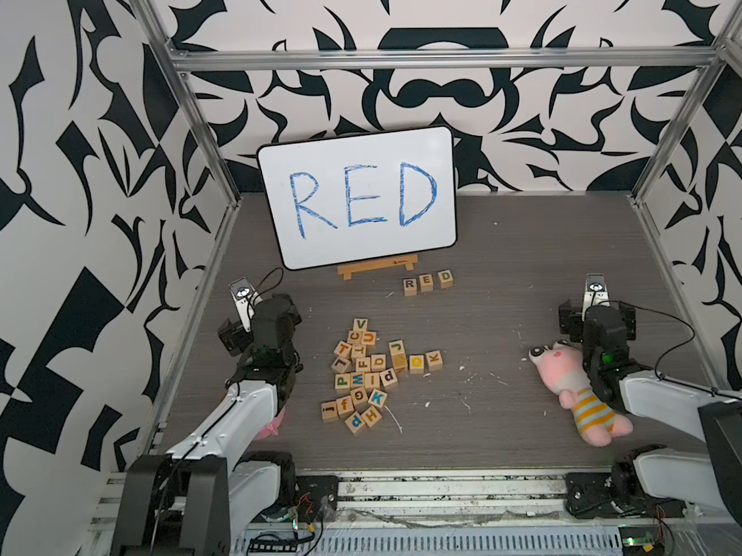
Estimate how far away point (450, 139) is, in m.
0.94
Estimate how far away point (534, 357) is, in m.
0.87
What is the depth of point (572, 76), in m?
1.00
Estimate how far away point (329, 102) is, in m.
1.05
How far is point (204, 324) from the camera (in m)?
1.00
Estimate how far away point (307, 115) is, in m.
1.07
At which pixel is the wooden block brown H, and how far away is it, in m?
(371, 416), 0.819 m
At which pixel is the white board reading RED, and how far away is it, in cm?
(348, 199), 95.3 cm
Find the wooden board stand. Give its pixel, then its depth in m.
(347, 270), 1.002 m
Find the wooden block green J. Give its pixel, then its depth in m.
(396, 348), 0.906 m
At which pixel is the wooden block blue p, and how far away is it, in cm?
(355, 421), 81.7 cm
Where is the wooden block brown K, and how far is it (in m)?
(435, 360), 0.892 m
